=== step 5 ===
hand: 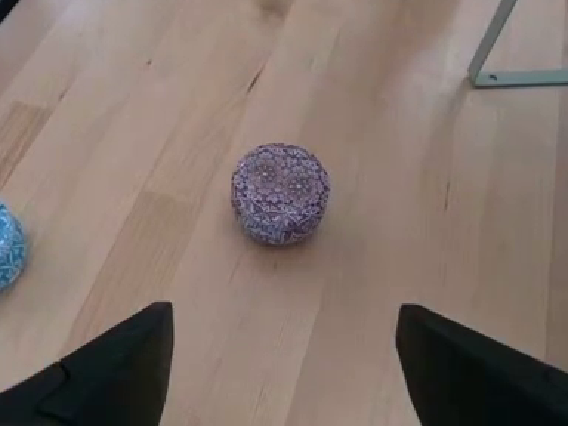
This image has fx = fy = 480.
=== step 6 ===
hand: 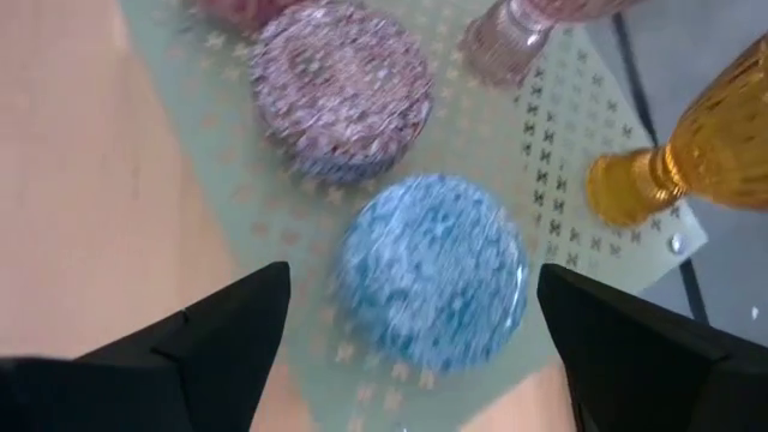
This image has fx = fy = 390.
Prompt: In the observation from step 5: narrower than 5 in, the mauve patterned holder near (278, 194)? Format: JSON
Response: {"answer": true}

